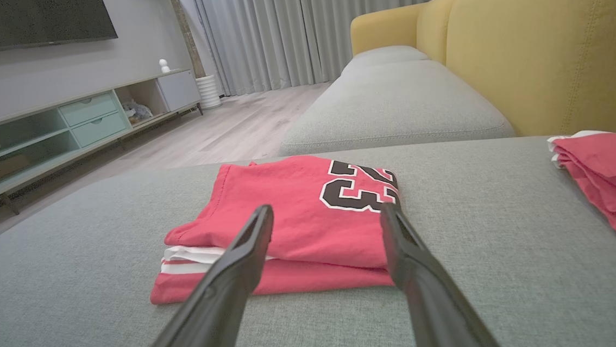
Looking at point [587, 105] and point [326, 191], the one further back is point [587, 105].
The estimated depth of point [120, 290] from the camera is 24.5 cm.
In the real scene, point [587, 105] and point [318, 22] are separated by 347.2 cm, point to point.
